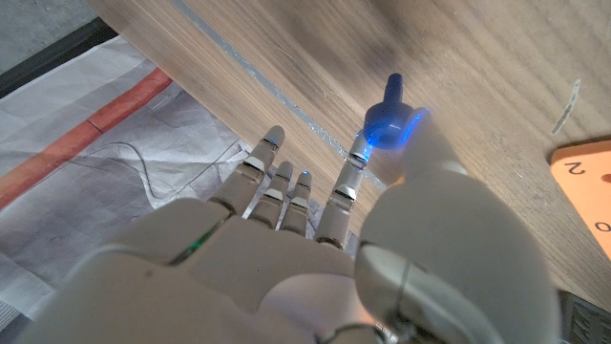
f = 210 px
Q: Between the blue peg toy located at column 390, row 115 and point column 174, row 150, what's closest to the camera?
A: The blue peg toy located at column 390, row 115.
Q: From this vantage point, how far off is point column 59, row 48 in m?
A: Somewhere near 0.415 m.
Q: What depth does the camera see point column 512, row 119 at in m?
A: Approximately 0.148 m.
